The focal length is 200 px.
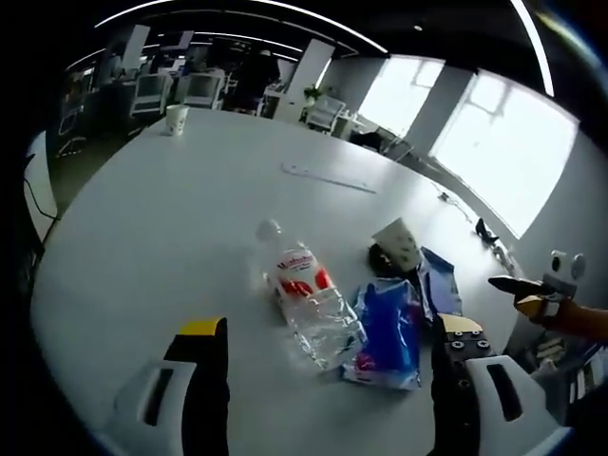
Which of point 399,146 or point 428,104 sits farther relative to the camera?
point 428,104

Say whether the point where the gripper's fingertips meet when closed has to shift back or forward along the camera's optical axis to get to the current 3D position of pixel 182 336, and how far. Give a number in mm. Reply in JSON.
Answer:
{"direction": "back", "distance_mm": 53}

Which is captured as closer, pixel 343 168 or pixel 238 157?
pixel 238 157

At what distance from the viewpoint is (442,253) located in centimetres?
47.4

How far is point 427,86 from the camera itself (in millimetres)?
2382

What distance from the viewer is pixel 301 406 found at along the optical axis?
0.422ft

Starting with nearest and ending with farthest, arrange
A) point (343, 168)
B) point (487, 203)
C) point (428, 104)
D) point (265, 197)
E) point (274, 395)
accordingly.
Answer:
point (274, 395) → point (265, 197) → point (343, 168) → point (487, 203) → point (428, 104)

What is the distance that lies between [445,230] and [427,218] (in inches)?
3.77

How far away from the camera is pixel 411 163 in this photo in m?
2.327

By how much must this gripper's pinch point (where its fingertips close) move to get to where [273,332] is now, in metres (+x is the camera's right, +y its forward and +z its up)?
(-0.046, 0.053, -0.046)

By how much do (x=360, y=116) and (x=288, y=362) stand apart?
429.0cm

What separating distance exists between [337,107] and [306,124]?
591 millimetres

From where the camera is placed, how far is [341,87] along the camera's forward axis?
426.8 centimetres

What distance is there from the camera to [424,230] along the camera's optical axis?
53.1 centimetres

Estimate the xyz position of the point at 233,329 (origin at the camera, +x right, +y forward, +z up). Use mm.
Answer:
(-85, 162, -90)

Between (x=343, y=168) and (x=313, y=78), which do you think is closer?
(x=343, y=168)

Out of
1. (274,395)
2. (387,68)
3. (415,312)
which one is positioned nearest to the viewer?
(274,395)

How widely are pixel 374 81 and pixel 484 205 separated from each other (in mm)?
3471

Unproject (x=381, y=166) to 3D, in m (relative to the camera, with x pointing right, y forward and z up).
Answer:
(0.288, 0.919, 0.330)

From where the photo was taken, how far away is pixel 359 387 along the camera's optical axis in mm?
160

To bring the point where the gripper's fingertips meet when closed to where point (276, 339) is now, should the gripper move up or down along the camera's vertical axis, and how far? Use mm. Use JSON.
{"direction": "down", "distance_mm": 52}

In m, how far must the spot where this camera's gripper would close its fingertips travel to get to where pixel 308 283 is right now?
0.051

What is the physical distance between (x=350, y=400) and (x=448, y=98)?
3.426 metres

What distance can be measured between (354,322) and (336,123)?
3.604 metres

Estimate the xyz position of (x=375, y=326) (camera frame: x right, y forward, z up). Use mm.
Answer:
(61, 209, -106)

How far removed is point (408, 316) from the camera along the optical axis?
0.803ft

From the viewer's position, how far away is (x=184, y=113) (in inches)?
14.78
